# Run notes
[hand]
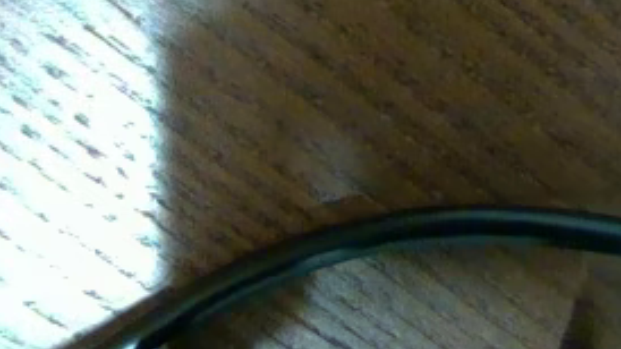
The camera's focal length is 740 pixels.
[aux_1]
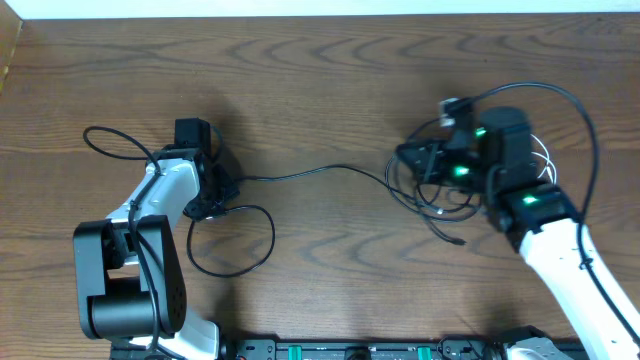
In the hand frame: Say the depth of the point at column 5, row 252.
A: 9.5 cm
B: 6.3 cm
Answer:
A
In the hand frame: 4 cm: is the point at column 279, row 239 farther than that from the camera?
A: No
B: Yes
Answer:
B
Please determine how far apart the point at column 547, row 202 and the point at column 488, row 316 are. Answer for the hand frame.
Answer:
1.7 cm
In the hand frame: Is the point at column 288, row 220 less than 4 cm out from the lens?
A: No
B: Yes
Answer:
A
